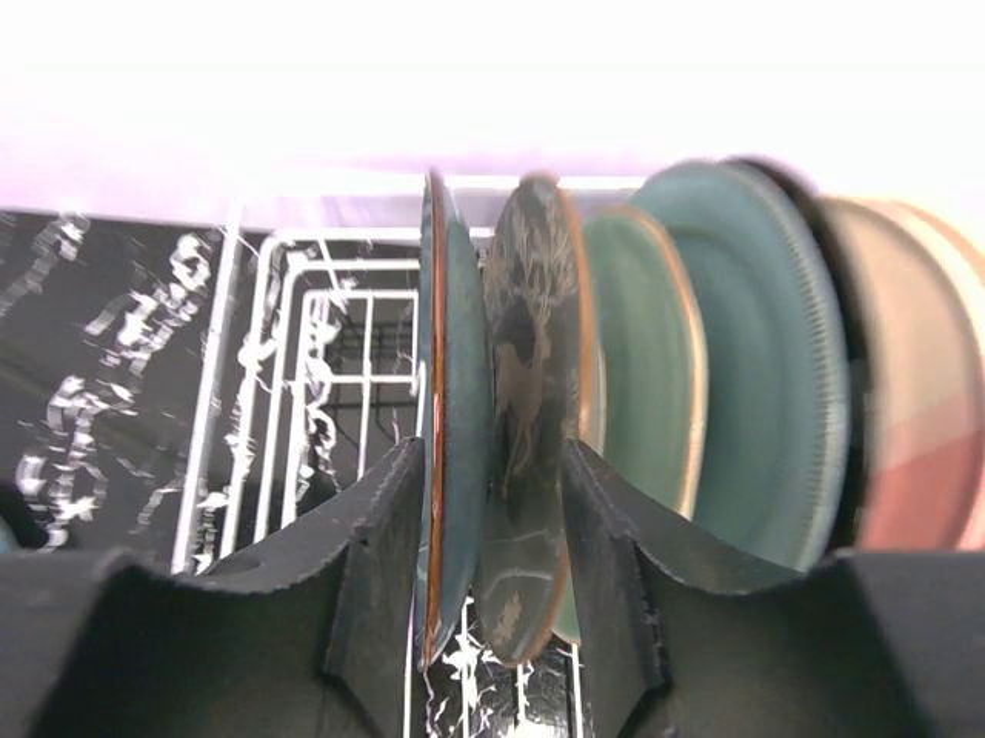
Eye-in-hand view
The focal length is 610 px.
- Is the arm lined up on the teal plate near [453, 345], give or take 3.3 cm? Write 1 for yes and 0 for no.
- 1
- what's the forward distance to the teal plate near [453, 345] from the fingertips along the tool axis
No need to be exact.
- 4 cm in the pointing direction.
